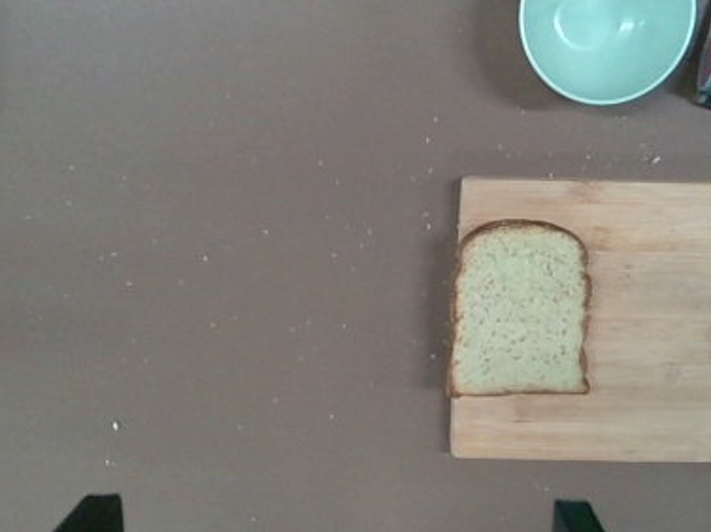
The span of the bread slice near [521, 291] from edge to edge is 11 cm.
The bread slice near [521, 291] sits 57 cm from the camera.
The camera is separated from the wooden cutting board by 59 cm.
